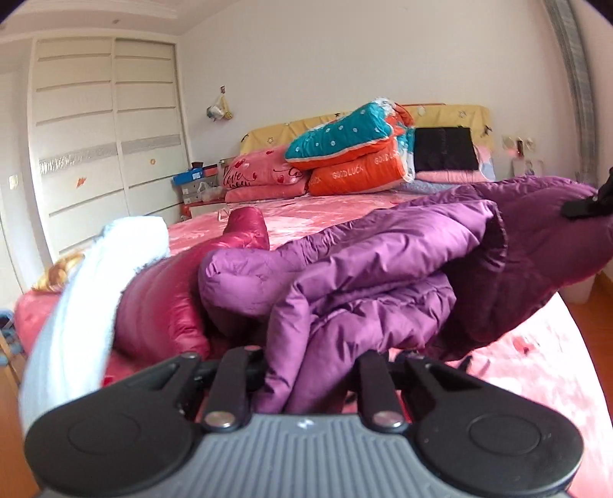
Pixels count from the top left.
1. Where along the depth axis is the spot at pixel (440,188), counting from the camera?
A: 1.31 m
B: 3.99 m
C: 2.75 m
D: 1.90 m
A
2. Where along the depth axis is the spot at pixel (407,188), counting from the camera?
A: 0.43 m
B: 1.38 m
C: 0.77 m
B
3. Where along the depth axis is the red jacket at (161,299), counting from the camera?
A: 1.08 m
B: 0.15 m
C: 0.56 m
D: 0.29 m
D
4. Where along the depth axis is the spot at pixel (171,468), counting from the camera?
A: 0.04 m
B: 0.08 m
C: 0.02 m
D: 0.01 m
A
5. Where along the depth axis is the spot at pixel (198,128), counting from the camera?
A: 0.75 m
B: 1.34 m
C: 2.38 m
C
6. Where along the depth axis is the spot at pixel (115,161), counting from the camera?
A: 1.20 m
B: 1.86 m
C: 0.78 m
B
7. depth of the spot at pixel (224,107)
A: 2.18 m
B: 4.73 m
A
